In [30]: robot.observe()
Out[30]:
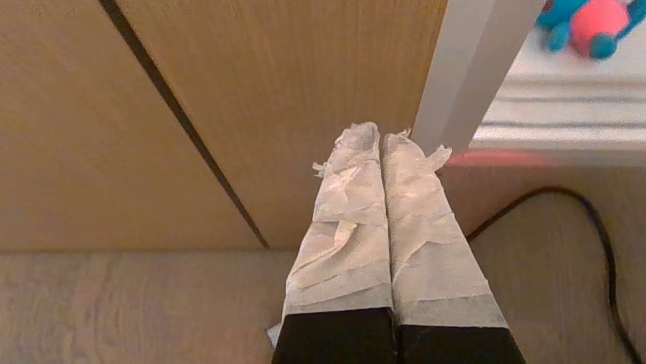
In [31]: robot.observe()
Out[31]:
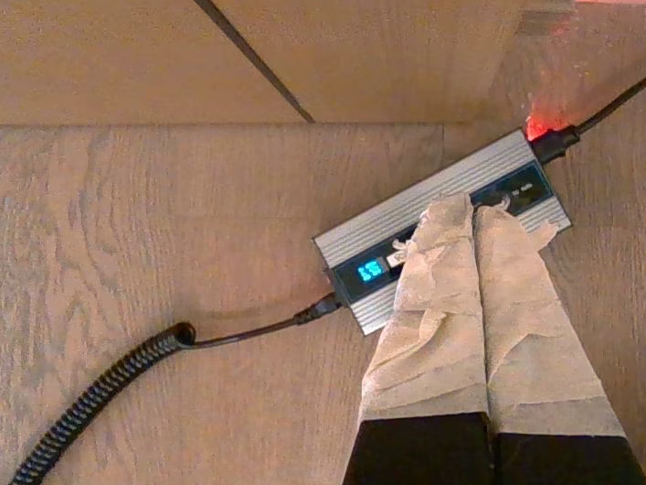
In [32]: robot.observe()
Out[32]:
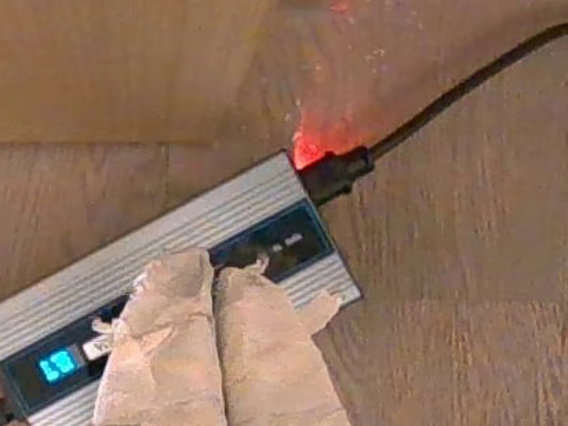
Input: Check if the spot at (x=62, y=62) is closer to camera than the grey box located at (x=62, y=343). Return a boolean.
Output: true
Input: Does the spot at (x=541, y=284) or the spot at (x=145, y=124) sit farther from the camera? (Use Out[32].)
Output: Between the spot at (x=541, y=284) and the spot at (x=145, y=124), the greater distance from the camera belongs to the spot at (x=541, y=284).
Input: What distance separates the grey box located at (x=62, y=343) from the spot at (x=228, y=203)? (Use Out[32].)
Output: Measured in 3D, the distance from the grey box located at (x=62, y=343) to the spot at (x=228, y=203) is 13.1 cm.
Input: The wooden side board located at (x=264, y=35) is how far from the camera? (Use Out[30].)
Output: The estimated depth of the wooden side board located at (x=264, y=35) from the camera is 25.2 cm.
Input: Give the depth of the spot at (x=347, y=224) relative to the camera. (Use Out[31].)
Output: Looking through the camera, the spot at (x=347, y=224) is about 54.6 cm away.
